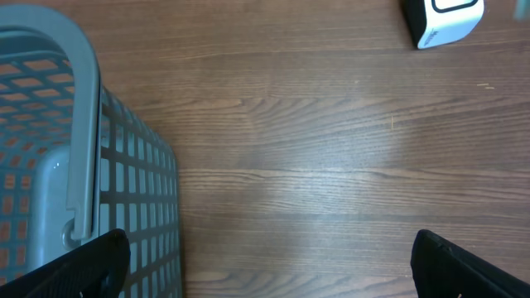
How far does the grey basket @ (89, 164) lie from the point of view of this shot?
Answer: 0.167 metres.
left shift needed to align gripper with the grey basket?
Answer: Yes.
